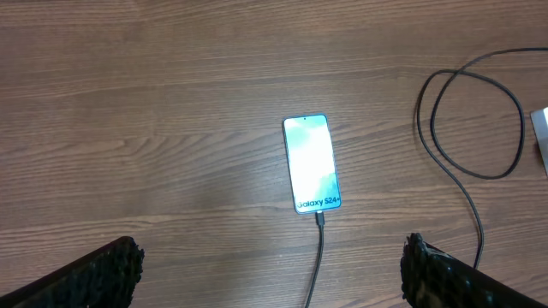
the phone seen at (x=309, y=146)_width - 75 millimetres.
approx. length of the phone seen at (x=309, y=146) - 156 millimetres.
the phone seen at (x=309, y=146) observed depth - 461 millimetres.
